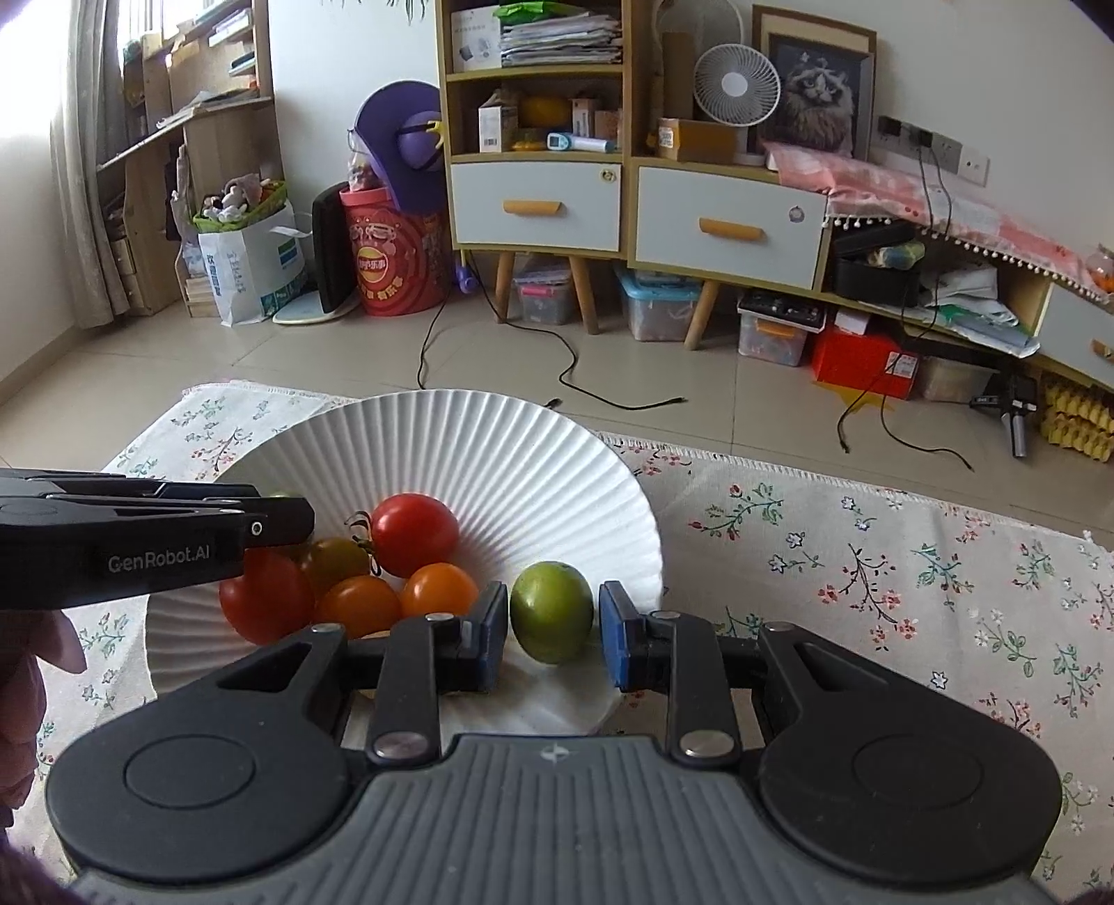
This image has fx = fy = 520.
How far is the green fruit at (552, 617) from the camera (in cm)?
14.0
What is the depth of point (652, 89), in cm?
79.8
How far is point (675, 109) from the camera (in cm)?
82.4
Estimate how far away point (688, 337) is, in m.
1.05
